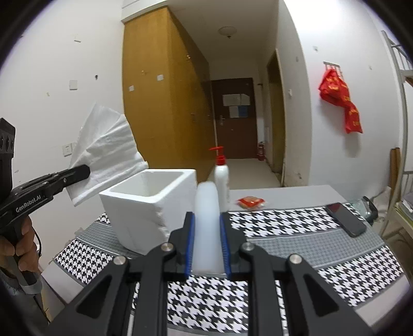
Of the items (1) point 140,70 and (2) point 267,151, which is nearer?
(1) point 140,70

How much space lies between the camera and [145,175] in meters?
0.43

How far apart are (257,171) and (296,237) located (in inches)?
109.84

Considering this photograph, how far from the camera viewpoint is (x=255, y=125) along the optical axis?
362.6 centimetres

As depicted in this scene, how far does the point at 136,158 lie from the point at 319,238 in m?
0.43

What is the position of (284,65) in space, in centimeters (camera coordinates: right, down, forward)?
(95.2, -135.9, 142.3)

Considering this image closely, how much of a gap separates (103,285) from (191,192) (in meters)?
0.32

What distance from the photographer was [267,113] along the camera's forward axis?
288.1 cm

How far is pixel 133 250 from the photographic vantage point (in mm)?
331

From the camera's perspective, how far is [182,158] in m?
1.68

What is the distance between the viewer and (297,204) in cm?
45.9

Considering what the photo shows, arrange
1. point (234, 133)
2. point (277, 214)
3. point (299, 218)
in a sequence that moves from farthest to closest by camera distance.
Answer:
point (234, 133) > point (277, 214) > point (299, 218)

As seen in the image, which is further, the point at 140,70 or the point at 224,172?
the point at 140,70

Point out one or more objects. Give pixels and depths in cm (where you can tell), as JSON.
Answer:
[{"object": "red packet", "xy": [251, 202], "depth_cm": 47.8}, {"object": "houndstooth cloth", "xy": [284, 225], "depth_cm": 38.0}, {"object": "dark phone", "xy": [345, 219]}, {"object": "white pump bottle", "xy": [222, 175], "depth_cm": 44.3}]

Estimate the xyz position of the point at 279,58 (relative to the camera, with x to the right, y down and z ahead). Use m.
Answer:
(0.964, -1.555, 1.495)

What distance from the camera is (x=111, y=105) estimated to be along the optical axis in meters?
1.28

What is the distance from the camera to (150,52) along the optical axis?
3.922ft

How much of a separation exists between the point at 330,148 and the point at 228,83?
10.192 feet
